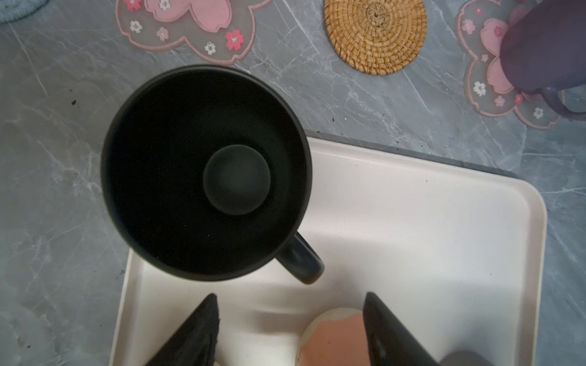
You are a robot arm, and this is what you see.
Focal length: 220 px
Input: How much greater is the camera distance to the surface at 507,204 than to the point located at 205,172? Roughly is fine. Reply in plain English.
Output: The difference in camera distance, the surface at 507,204 minus the point located at 205,172, is 2 in.
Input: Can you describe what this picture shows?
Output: A black mug is seen from above over a cream tray on a grey marbled surface, with flower-patterned mats, a woven coaster and a purplish mug nearby, and dark gripper fingers at the bottom edge.
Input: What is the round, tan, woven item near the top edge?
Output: It looks like a woven coaster.
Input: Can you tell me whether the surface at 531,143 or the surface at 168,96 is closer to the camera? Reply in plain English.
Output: For the surface at 531,143 versus the surface at 168,96, closer to the camera is the surface at 168,96.
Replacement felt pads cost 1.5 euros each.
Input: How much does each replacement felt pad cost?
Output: Each replacement felt pad costs 1.5 euros.
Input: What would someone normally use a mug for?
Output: A mug is normally used for drinking hot drinks such as tea or coffee.
